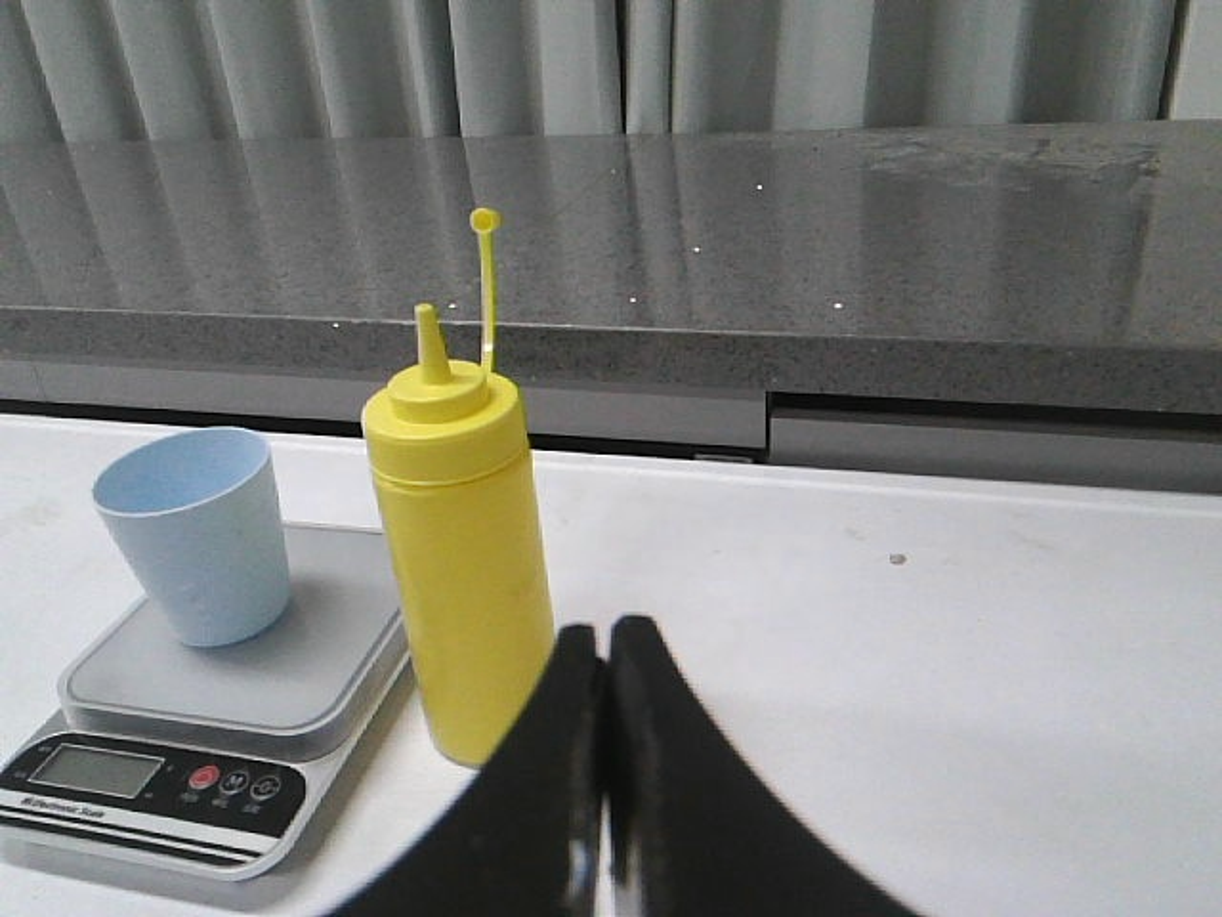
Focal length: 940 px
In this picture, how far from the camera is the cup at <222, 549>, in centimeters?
41 centimeters

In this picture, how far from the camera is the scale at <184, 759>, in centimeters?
40 centimeters

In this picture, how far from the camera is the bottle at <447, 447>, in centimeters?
34 centimeters

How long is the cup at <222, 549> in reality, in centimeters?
10 centimeters

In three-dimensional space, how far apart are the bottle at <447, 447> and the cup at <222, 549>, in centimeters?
14 centimeters

